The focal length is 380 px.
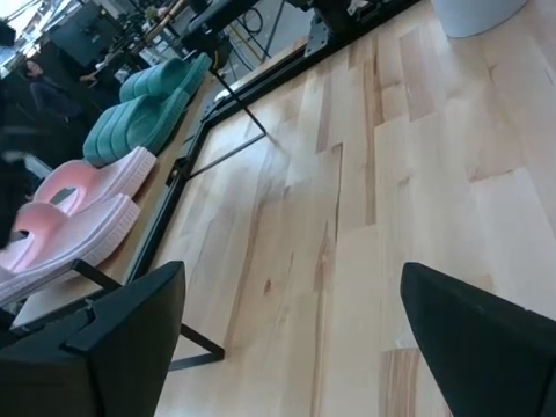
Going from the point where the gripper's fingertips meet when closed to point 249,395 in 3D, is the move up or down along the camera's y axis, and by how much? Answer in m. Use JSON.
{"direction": "down", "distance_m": 0.151}

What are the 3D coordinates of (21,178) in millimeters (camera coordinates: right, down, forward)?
(-244, -28, 342)

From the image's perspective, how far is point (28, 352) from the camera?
0.184 ft

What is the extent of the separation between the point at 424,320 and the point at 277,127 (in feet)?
1.904

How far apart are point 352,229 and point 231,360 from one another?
18.3 cm

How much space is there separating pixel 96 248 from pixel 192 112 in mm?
245

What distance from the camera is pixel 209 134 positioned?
851 mm

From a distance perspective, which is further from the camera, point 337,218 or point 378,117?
point 378,117

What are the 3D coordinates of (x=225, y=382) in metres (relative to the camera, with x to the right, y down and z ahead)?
(-0.052, 0.172, 0.366)

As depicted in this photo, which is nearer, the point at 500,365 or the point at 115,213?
the point at 500,365

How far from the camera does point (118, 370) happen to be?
66 millimetres

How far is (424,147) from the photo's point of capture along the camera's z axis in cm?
40.1

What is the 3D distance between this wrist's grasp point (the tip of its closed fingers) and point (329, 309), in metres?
0.250

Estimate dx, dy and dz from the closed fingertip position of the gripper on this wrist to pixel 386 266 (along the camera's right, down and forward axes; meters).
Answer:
(0.091, 0.032, 0.228)

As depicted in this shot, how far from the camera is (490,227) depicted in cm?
30.1

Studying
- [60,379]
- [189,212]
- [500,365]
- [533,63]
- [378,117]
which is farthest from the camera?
[189,212]

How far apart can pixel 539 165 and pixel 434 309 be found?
0.285 m

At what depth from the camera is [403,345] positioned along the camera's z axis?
28.5 centimetres

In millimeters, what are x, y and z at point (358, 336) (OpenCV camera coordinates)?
(66, 106, 312)

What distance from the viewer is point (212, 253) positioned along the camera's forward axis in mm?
528

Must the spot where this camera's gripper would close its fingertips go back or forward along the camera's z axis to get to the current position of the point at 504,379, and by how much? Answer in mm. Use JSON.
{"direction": "back", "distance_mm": 40}

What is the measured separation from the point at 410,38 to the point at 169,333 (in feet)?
1.932

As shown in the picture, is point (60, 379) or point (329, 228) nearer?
point (60, 379)

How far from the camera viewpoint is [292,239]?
0.440 metres

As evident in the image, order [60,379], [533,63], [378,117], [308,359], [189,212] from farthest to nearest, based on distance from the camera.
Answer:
1. [189,212]
2. [378,117]
3. [533,63]
4. [308,359]
5. [60,379]

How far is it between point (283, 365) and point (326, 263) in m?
0.107

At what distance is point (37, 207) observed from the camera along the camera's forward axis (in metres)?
0.412
